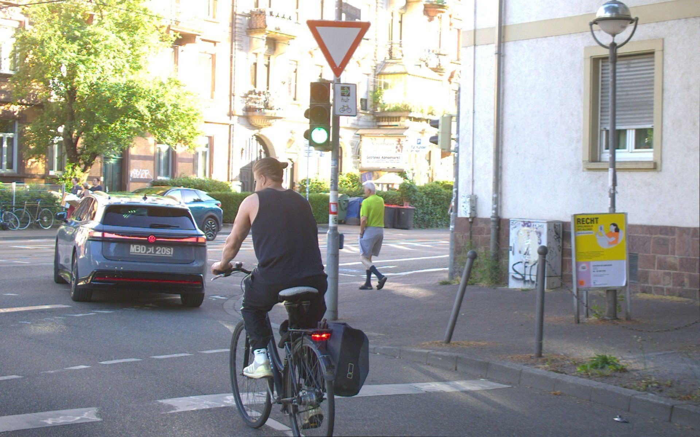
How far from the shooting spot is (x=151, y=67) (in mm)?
44298

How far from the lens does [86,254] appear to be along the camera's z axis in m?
17.6

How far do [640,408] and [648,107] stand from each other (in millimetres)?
9045

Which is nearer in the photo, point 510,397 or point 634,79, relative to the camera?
point 510,397

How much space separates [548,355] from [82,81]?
33959 millimetres

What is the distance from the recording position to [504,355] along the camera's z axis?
12031 mm

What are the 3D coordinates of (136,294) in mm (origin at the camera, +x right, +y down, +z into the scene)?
(-2800, 1063, 16539)

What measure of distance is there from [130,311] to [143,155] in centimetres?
3613

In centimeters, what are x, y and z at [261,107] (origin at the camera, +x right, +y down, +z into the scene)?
(-399, -494, 5804)

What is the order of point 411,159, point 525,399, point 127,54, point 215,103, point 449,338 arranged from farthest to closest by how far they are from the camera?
point 411,159 → point 215,103 → point 127,54 → point 449,338 → point 525,399

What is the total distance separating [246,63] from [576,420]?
49.2 metres

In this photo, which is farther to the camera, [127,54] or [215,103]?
[215,103]

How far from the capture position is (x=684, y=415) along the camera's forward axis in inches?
355

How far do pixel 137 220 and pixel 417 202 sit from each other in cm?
4268

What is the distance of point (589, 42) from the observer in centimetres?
1845

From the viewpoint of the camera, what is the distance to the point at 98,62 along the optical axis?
41956 mm

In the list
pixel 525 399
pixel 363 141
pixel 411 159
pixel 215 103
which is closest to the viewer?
pixel 525 399

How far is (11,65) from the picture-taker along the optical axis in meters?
45.9

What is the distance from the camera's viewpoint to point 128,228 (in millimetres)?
16596

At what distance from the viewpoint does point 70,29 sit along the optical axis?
1694 inches

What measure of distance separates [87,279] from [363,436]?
30.9ft

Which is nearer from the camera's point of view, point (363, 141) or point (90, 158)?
point (90, 158)

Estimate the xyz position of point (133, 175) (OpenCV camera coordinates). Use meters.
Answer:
(-8.85, -1.57, 51.75)
